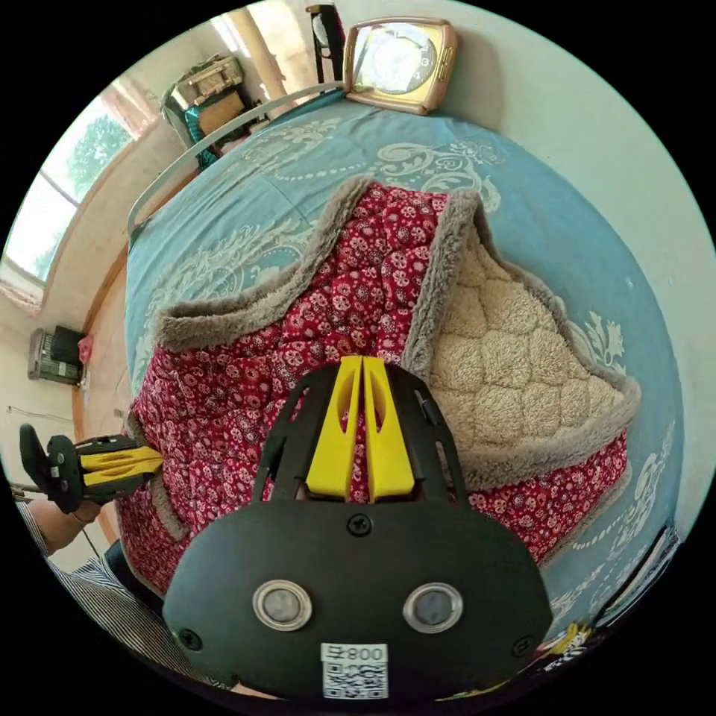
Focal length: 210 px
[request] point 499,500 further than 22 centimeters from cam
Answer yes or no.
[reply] No.
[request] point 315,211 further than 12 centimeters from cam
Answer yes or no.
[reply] Yes.
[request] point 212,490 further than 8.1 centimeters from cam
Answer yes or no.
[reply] Yes.
